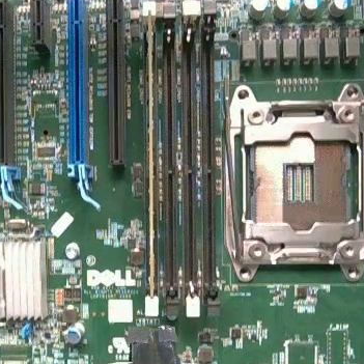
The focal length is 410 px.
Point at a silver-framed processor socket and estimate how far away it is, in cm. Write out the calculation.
Position in the image: (302, 180)
Endpoints: (300, 101), (301, 264)
Apparent span = sqrt((301 - 300)**2 + (264 - 101)**2) = 163 px
Actual span ~ 8.5 cm
Distance from the camera = focal length * actual span / apparent span = 410 * 8.5 / 163 = 21.4 cm
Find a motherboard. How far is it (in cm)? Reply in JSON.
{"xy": [104, 247], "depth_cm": 22.4}
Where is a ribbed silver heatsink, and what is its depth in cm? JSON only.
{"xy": [4, 279], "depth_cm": 22.2}
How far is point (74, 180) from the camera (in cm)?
22.4
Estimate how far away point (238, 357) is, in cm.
22.0
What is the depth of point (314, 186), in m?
0.212
